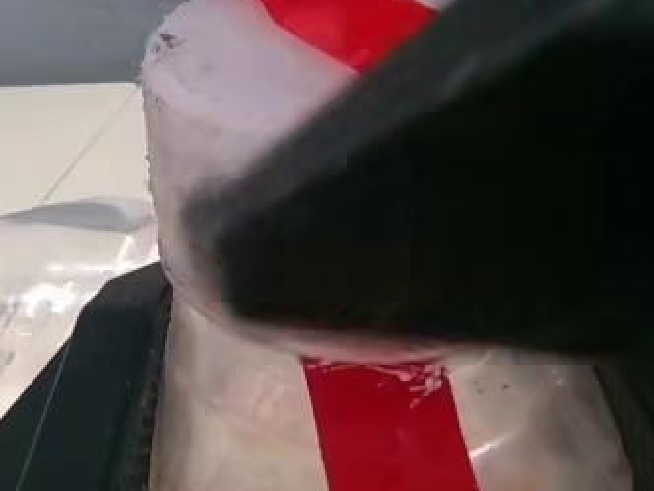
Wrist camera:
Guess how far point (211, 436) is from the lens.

68 mm.

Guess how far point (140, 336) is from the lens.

73 mm.

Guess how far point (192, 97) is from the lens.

59 mm.

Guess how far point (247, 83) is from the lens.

60 mm.

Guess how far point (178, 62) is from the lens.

63 mm.

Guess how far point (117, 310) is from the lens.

76 mm.

